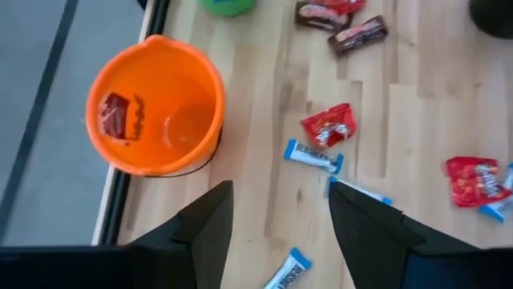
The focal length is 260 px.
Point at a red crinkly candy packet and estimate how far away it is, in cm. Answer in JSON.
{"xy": [473, 172], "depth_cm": 36.5}
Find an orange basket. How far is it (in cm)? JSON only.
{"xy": [155, 107], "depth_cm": 40.5}
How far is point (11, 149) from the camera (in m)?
1.37
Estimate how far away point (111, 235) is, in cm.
39.9
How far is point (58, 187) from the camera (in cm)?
130.6
